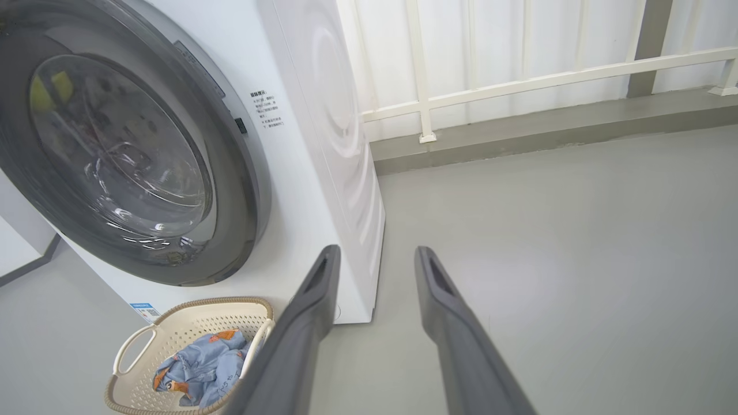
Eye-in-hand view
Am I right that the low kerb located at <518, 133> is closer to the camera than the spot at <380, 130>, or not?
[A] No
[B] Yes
B
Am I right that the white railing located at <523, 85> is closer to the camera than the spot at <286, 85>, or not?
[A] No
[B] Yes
A
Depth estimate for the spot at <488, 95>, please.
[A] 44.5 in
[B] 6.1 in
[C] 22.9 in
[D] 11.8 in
A
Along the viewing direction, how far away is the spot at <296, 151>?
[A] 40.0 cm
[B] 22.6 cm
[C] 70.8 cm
A
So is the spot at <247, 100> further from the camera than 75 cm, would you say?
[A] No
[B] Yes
A
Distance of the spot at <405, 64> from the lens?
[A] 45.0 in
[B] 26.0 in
A
